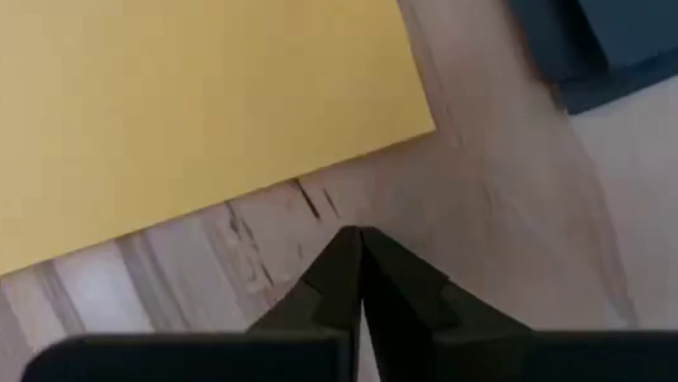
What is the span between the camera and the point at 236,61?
104 mm

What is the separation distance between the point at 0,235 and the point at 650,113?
0.185 m

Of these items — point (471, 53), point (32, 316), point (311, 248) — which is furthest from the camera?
point (32, 316)

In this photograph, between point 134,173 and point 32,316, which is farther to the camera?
point 32,316

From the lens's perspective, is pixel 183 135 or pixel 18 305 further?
pixel 18 305

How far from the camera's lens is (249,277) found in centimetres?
11.8

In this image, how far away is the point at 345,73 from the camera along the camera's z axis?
9.9cm

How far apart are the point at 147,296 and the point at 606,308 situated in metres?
0.125

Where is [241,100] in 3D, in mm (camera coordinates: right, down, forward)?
(-25, -23, 105)

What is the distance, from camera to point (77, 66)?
0.373 ft

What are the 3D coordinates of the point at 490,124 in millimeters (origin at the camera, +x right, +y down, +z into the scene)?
(34, -15, 93)

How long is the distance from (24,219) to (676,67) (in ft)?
0.584

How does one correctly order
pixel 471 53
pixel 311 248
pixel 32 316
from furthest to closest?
pixel 32 316 > pixel 311 248 > pixel 471 53

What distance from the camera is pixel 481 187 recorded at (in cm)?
9.6

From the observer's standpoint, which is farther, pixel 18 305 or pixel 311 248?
pixel 18 305

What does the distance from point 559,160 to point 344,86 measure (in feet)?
0.170

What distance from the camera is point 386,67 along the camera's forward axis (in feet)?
0.315

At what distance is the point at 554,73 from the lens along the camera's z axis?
0.283 ft

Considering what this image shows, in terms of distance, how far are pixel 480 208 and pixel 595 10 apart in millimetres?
46

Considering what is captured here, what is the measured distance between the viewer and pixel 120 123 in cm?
11.4

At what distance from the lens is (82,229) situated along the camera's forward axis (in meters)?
0.123

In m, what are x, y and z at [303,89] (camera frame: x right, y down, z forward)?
(-0.009, -0.025, 0.101)

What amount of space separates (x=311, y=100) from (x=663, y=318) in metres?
0.095
